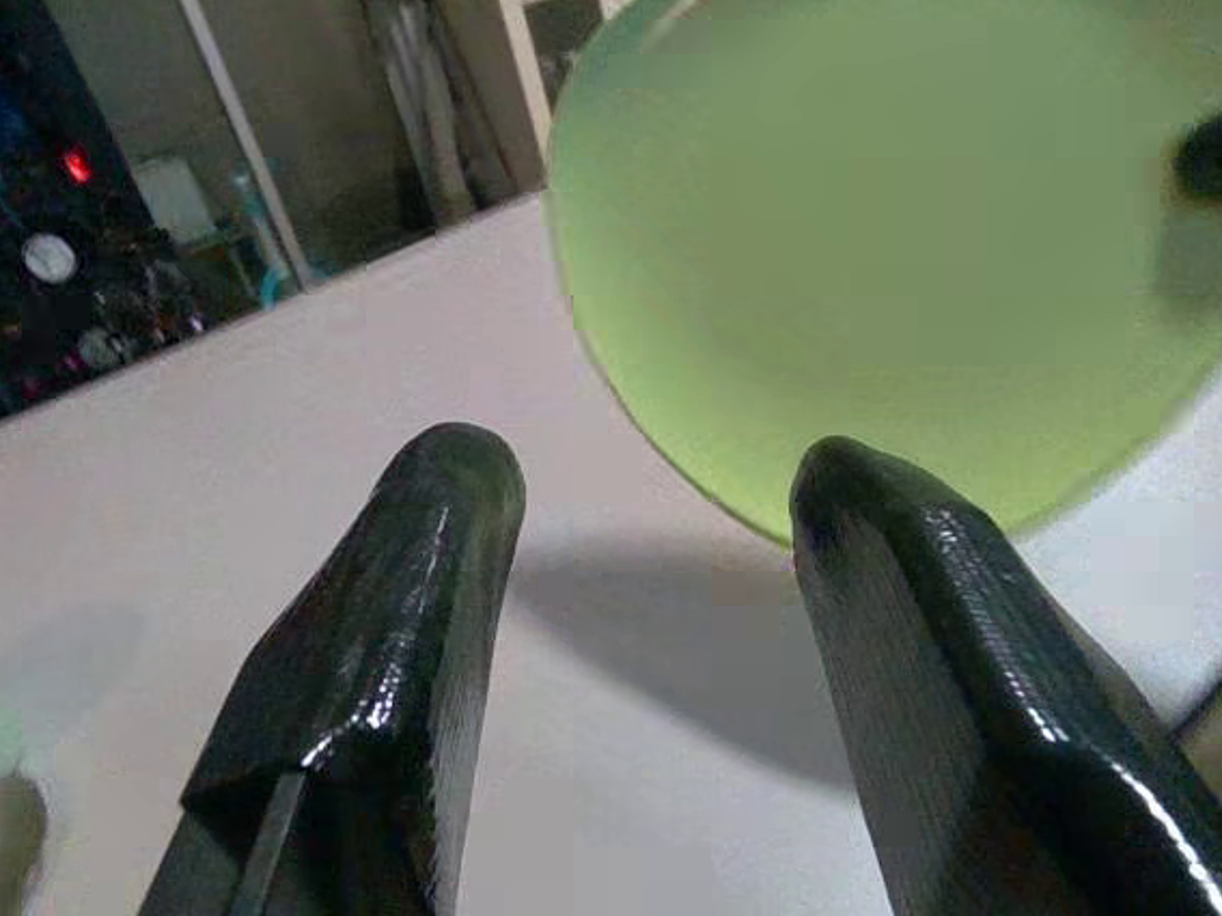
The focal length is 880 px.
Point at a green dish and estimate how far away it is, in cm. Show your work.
Position in the image: (863, 203)
Opposite edges: (552, 210), (1203, 210)
Size in pixels = 1203 - 552 = 651 px
Real size ≈ 16.4 cm
Depth = focal length * real size / size in pixels = 880 * 16.4 / 651 = 22.2 cm
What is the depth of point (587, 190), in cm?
26.4
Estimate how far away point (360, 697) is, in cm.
5.9
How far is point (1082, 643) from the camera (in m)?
0.063
